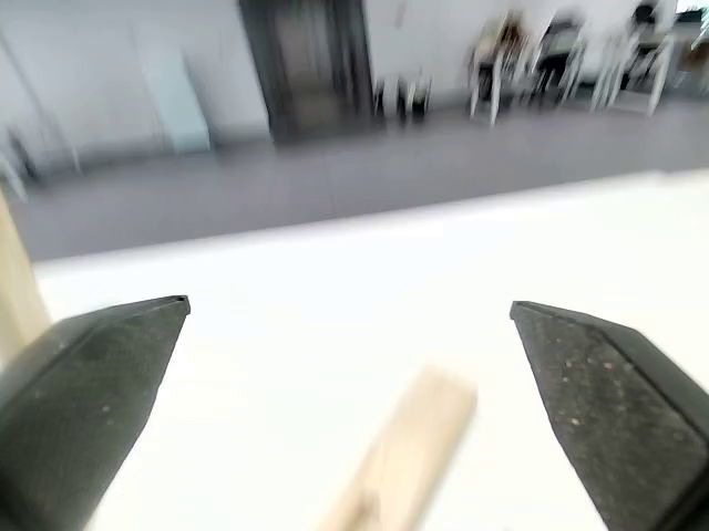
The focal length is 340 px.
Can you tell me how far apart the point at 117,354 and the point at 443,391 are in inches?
7.20

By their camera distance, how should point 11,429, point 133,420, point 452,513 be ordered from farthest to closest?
point 452,513 > point 133,420 > point 11,429

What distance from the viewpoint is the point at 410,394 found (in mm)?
211

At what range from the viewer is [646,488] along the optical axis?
0.054 metres

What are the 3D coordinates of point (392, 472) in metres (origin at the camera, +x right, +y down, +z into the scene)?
(0.020, 0.096, 0.171)

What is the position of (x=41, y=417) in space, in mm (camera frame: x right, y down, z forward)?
(-48, 21, 51)

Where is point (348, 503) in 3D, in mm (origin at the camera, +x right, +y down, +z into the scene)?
(-2, 106, 162)

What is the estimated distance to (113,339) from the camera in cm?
6.8

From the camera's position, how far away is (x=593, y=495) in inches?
2.59

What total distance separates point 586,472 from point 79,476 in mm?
96

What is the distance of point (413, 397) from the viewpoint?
0.208 m

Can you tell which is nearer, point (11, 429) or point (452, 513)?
point (11, 429)

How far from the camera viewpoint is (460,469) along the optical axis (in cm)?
17.0

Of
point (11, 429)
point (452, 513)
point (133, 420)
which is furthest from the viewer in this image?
point (452, 513)

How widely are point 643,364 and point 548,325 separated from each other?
0.023 meters

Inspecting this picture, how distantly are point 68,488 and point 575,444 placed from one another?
0.096 metres

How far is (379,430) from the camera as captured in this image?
0.192 m

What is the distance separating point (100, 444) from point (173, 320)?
0.110 ft

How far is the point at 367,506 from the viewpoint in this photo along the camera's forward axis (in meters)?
0.161

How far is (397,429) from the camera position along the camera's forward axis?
191mm

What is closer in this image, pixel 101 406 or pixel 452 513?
pixel 101 406

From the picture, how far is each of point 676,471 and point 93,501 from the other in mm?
99
